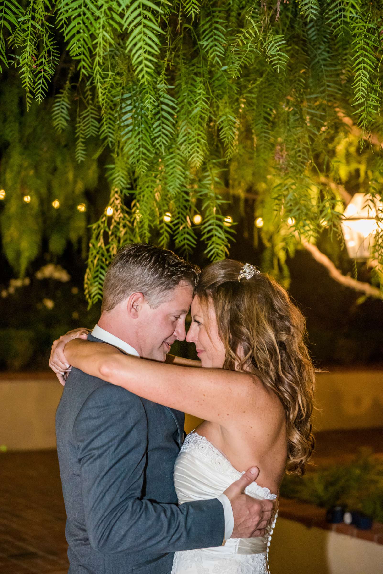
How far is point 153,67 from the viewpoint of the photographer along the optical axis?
1.01 metres

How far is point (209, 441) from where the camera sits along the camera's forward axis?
6.01 feet

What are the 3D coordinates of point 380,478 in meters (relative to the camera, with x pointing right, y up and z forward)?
(1.45, -1.46, 4.16)

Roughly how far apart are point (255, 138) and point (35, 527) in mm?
4120

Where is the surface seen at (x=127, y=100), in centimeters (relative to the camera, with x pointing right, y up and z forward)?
(-21, 62, 180)

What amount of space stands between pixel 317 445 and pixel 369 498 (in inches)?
173

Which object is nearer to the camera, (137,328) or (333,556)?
(137,328)

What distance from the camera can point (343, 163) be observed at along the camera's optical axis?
74.2 inches

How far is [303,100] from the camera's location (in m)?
2.02

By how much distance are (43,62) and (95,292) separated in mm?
987

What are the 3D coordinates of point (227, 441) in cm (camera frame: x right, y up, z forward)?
(11, -49, 174)

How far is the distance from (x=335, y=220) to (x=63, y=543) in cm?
388

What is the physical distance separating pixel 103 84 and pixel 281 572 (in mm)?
2993

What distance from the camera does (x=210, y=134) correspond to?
2438mm

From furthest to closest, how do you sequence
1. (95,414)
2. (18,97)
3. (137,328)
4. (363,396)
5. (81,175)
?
1. (363,396)
2. (81,175)
3. (18,97)
4. (137,328)
5. (95,414)

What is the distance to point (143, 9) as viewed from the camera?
1.05 metres

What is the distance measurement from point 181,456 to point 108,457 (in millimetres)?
464

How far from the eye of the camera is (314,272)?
38.8ft

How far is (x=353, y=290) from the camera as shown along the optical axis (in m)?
11.8

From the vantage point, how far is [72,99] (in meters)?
2.94

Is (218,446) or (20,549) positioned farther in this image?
(20,549)

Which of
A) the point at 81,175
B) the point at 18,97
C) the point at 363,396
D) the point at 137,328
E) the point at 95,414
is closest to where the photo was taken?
the point at 95,414

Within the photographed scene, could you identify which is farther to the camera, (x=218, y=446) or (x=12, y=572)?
(x=12, y=572)
